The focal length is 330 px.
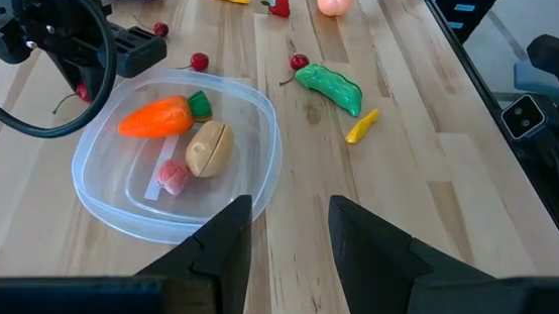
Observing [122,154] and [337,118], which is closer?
[122,154]

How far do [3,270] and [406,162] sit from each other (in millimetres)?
380

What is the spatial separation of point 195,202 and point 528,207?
0.35 meters

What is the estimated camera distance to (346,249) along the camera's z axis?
0.296ft

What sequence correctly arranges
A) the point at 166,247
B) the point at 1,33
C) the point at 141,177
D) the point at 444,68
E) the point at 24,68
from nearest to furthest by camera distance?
the point at 1,33
the point at 166,247
the point at 141,177
the point at 24,68
the point at 444,68

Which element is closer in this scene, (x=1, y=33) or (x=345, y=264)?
(x=345, y=264)

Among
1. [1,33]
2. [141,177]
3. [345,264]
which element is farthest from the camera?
[141,177]

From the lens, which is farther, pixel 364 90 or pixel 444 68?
pixel 444 68

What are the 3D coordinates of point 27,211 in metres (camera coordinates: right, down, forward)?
(-0.213, 0.046, 0.266)

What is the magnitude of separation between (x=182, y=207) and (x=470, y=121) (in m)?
0.36

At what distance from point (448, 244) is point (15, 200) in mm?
393

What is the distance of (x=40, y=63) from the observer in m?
0.36

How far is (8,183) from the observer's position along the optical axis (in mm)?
276

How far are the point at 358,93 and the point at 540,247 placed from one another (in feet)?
0.79

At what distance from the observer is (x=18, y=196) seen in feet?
0.89

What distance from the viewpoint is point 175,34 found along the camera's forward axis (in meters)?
0.42

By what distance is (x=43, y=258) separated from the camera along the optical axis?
24.8cm

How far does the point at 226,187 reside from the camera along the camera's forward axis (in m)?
0.31

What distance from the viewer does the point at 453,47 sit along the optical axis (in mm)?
511

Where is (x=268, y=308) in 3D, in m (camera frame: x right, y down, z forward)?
(-0.009, 0.120, 0.258)

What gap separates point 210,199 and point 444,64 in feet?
1.30

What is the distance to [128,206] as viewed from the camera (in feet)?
0.92

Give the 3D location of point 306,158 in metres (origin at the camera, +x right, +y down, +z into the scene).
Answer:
(0.027, 0.001, 0.345)
